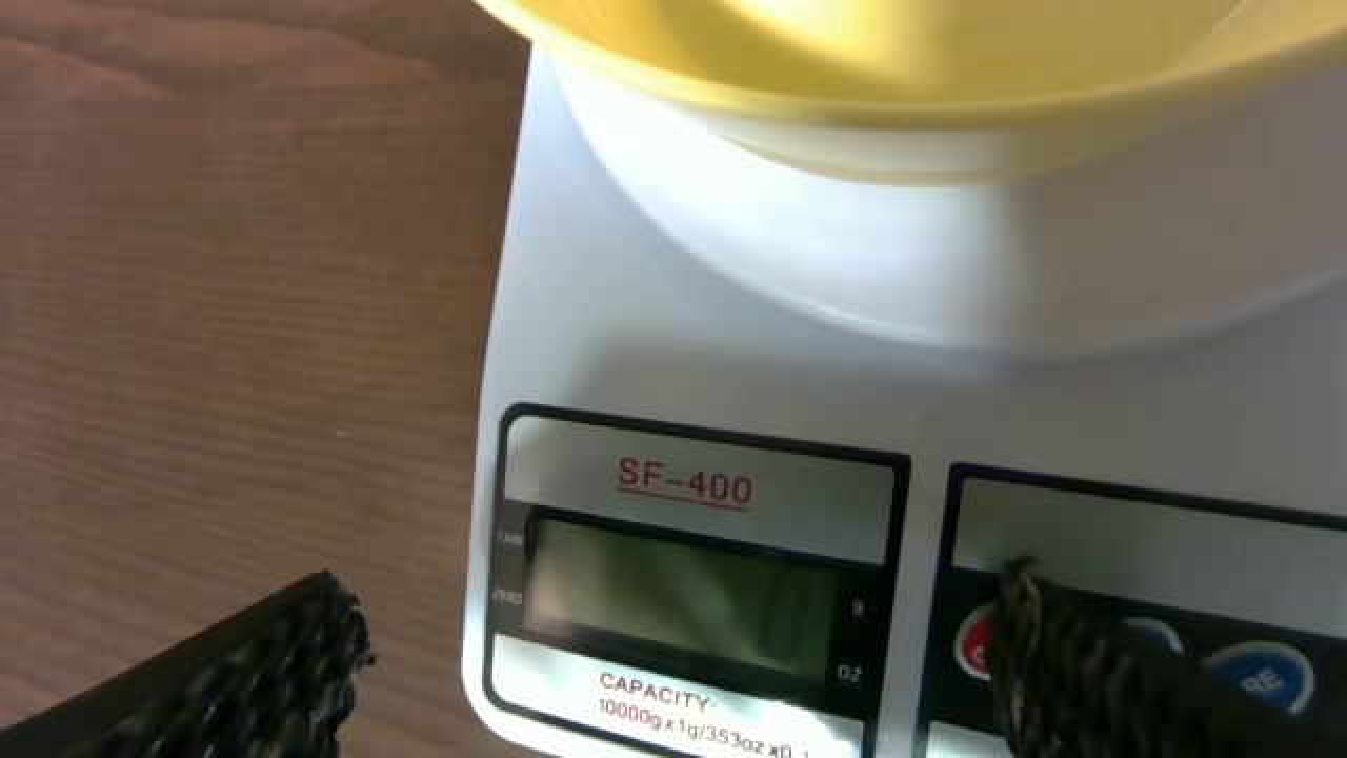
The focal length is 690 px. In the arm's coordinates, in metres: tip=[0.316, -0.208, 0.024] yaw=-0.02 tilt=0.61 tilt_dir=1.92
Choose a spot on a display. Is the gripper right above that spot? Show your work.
Display: pixel (674, 586)
Spot straight below the gripper: (699, 599)
Offset right in the image: about -0.004 m
Offset up in the image: about 0.002 m
Image right, in the arm's axes = (cos(yaw), sin(yaw)) = (cos(-0.02), sin(-0.02)) = (1.000, -0.020)
Image up, in the arm's axes = (-sin(yaw), cos(yaw)) = (0.020, 1.000)
Move = offset right * image right + offset up * image up = -0.004 * (1.000, -0.020) + 0.002 * (0.020, 1.000) = (-0.004, 0.002) m
Target = tip + move = (0.316, -0.208) + (-0.004, 0.002) = (0.312, -0.206) m
Distance to move = sqrt((-0.004)^2 + 0.002^2) = 0.004 m
Lined up (within 0.02 m)? 0.004 < 0.02, so yes
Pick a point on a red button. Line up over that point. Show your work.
Red button: pixel (973, 645)
Spot straight below the gripper: (699, 599)
Offset right in the image: about 0.041 m
Offset up in the image: about -0.004 m
Image right, in the arm's axes = (cos(yaw), sin(yaw)) = (cos(-0.02), sin(-0.02)) = (1.000, -0.020)
Image up, in the arm's axes = (-sin(yaw), cos(yaw)) = (0.020, 1.000)
Move = offset right * image right + offset up * image up = 0.041 * (1.000, -0.020) + (-0.004) * (0.020, 1.000) = (0.041, -0.005) m
Target = tip + move = (0.316, -0.208) + (0.041, -0.005) = (0.357, -0.213) m
Distance to move = sqrt(0.041^2 + (-0.005)^2) = 0.041 m
Lined up before the move (within 0.02 m)? 0.041 >= 0.02, so no
